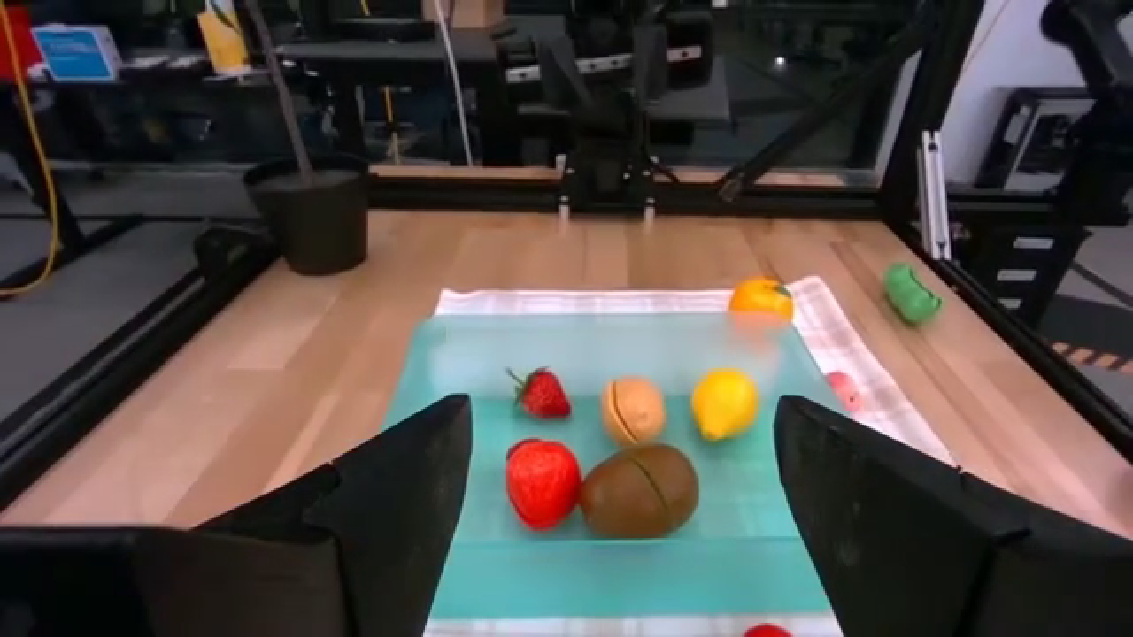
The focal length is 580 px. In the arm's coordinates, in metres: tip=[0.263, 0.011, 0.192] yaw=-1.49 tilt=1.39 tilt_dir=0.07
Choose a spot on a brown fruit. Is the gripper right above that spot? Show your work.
Brown fruit: pixel (639, 498)
Spot straight below the gripper: below the picture
Offset right in the picture: about 0.027 m
Offset up in the picture: about 0.125 m
Picture right, in the arm's axes = (cos(yaw), sin(yaw)) = (cos(-1.49), sin(-1.49)) = (0.081, -0.997)
Picture up, in the arm's axes = (-sin(yaw), cos(yaw)) = (0.997, 0.081)
Move = offset right * picture right + offset up * picture up = 0.027 * (0.081, -0.997) + 0.125 * (0.997, 0.081) = (0.127, -0.017) m
Target = tip + move = (0.263, 0.011) + (0.127, -0.017) = (0.390, -0.006) m
Distance to move = sqrt(0.127^2 + (-0.017)^2) = 0.128 m
Lined up (within 0.02 m)? 0.128 >= 0.02, so no
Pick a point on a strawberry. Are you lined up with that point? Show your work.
Strawberry: pixel (540, 397)
Spot straight below the gripper: below the picture
Offset right in the picture: about -0.029 m
Offset up in the picture: about 0.229 m
Picture right, in the arm's axes = (cos(yaw), sin(yaw)) = (cos(-1.49), sin(-1.49)) = (0.081, -0.997)
Picture up, in the arm's axes = (-sin(yaw), cos(yaw)) = (0.997, 0.081)
Move = offset right * picture right + offset up * picture up = -0.029 * (0.081, -0.997) + 0.229 * (0.997, 0.081) = (0.226, 0.047) m
Target = tip + move = (0.263, 0.011) + (0.226, 0.047) = (0.489, 0.058) m
Distance to move = sqrt(0.226^2 + 0.047^2) = 0.231 m
Lined up (within 0.02 m)? 0.231 >= 0.02, so no
